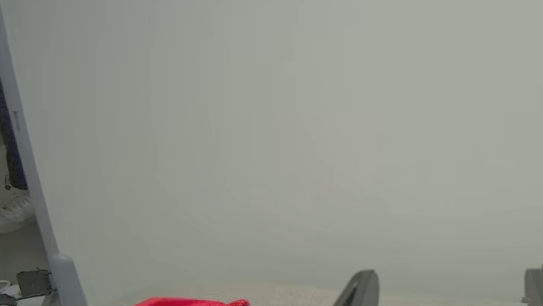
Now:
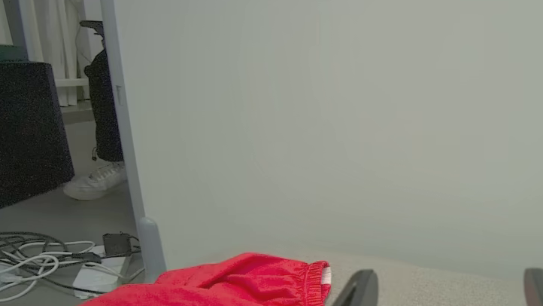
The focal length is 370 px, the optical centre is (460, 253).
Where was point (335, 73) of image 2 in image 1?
[259, 88]
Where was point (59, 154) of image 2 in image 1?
out of view
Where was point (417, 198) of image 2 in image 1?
[358, 215]
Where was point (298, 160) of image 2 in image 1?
[225, 183]
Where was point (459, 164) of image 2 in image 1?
[400, 178]
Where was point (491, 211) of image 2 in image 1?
[437, 224]
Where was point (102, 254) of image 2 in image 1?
[17, 295]
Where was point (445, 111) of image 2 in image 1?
[381, 124]
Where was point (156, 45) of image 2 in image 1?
[55, 66]
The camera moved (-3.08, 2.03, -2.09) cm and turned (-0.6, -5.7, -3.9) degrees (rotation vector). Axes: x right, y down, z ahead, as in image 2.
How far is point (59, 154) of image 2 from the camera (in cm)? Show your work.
In image 1: out of view, so can't triangulate
Estimated depth ~ 143.0 cm
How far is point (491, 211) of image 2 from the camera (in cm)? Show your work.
In image 1: (437, 224)
Lens distortion: small
Corrected for the turn = (437, 224) rotated by (0.6, 5.7, 3.9) degrees = (476, 220)
Disparity in x = 476 - 491 = -15 px
Pixels from centre = 476 - 460 = 16 px
Depth = (focal length * move right - pixels from centre * move ahead) / disparity = (370 * (-3.08) - 16 * (-2.09)) / (-15) = (-1139.6 - (-33.44)) / (-15) = -1106.16 / (-15) = 73.7 cm
